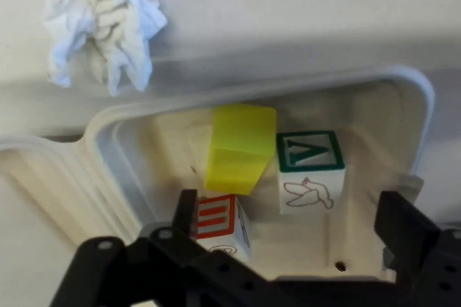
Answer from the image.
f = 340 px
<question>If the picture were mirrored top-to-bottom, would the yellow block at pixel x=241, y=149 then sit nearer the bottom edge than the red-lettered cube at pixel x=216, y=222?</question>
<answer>Yes.</answer>
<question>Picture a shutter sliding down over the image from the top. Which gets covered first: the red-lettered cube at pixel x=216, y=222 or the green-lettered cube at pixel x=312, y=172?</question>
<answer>The green-lettered cube.</answer>
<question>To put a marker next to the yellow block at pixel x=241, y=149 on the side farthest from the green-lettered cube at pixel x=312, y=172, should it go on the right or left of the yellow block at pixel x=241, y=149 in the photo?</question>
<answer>Left.</answer>
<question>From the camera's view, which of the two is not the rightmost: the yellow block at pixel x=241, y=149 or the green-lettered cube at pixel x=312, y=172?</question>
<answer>The yellow block.</answer>
